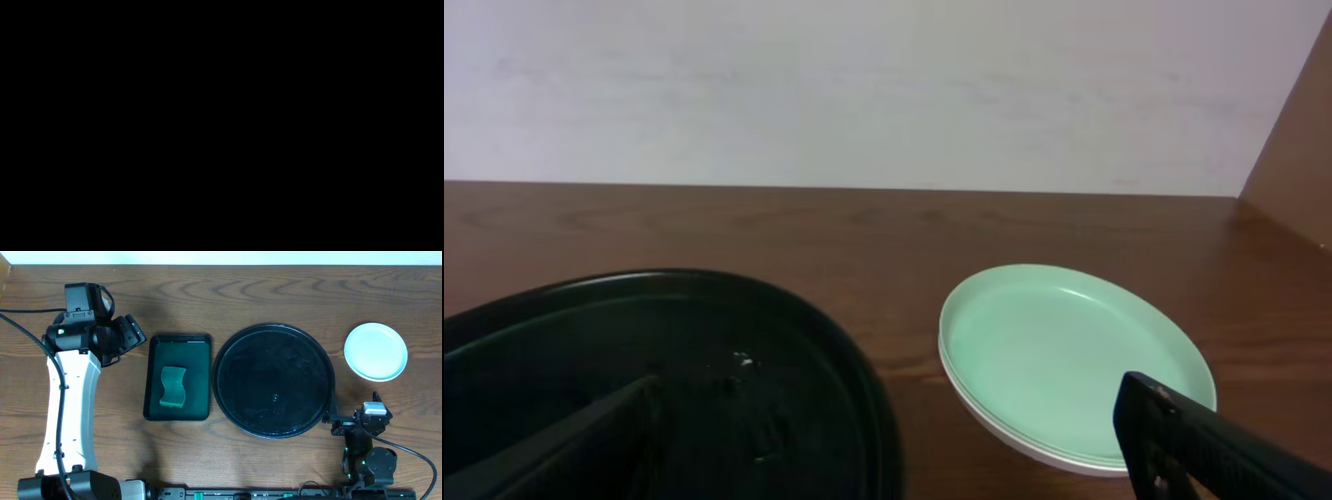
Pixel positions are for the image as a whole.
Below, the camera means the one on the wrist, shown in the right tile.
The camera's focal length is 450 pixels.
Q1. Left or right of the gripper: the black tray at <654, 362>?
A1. Left.

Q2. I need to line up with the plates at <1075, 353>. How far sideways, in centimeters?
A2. Right 14.5 cm.

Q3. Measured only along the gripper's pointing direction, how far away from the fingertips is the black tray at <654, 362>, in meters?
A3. 0.185 m.

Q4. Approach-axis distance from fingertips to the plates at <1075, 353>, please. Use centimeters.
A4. 20.7 cm.

